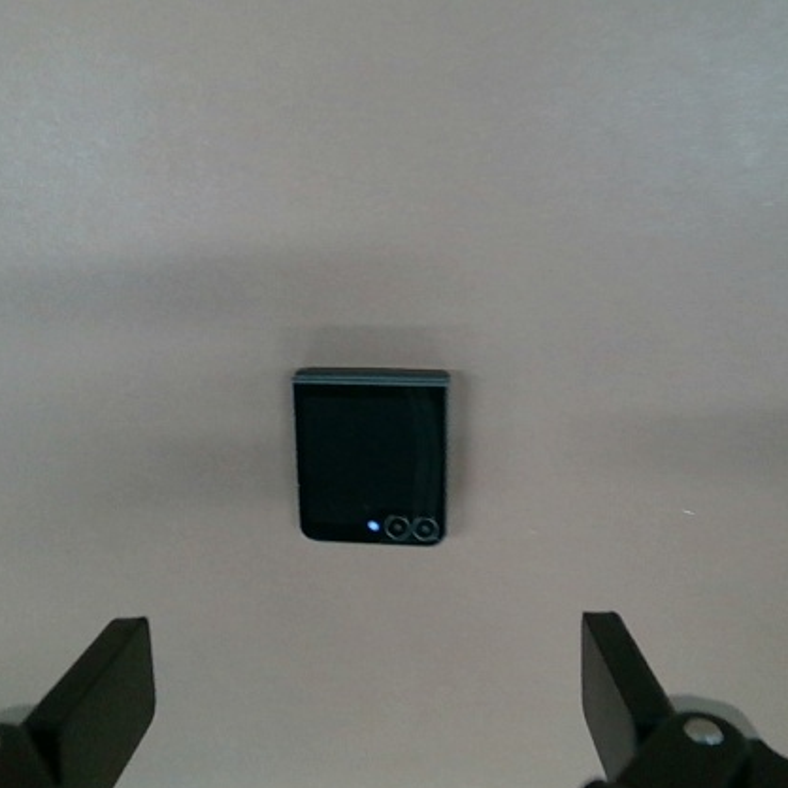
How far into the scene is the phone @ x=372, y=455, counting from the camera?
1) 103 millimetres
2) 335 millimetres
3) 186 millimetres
2) 335 millimetres
